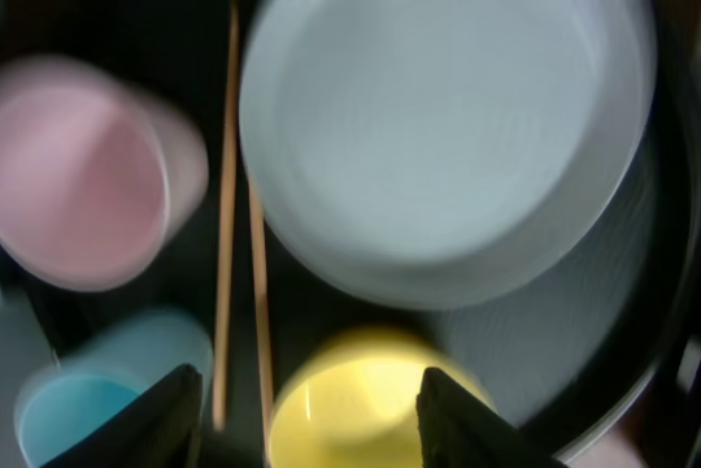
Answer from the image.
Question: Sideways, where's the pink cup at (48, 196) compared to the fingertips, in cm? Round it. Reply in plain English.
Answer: My estimate is 11 cm to the left.

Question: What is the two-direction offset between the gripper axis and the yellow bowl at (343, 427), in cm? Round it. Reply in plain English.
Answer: Approximately 2 cm to the right and 15 cm down.

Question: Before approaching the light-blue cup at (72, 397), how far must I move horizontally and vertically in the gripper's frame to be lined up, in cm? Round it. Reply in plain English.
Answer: The alignment correction needed for the light-blue cup at (72, 397) in gripper coordinates is 11 cm to the left and 8 cm down.

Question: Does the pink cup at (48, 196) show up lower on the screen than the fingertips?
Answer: No.

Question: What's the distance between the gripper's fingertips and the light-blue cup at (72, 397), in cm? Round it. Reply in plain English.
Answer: That's about 16 cm.

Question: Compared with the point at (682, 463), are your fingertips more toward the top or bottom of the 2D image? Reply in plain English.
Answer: The fingertips are closer to the top edge than the point at (682, 463).

